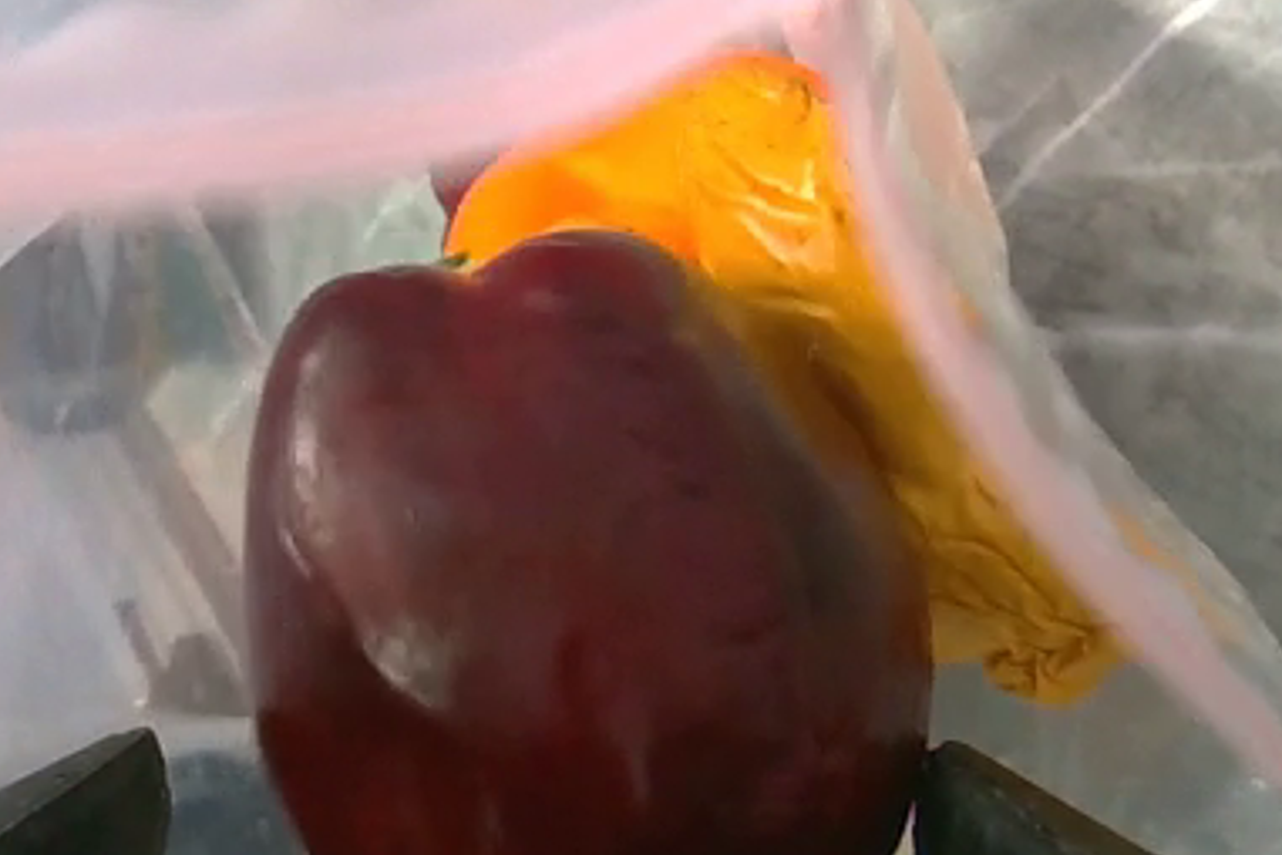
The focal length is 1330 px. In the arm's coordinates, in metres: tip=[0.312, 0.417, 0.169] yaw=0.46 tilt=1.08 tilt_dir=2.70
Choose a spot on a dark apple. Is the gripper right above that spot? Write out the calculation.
Dark apple: at (570, 647)
Going straight down, the gripper lands at: (531, 766)
Error right in the image ≈ 0.027 m
Error up in the image ≈ 0.018 m
Image right, in the arm's axes = (cos(yaw), sin(yaw)) = (cos(0.46), sin(0.46)) = (0.896, 0.444)
Image up, in the arm's axes = (-sin(yaw), cos(yaw)) = (-0.444, 0.896)
Move = error right × image right + error up × image up = 0.027 × (0.896, 0.444) + 0.018 × (-0.444, 0.896) = (0.016, 0.028) m
New position = tip + move = (0.312, 0.417) + (0.016, 0.028) = (0.328, 0.445) m
Distance to move = √(0.016² + 0.028²) = 0.032 m
Lined up (within 0.02 m)? 0.032 ≥ 0.02, so no
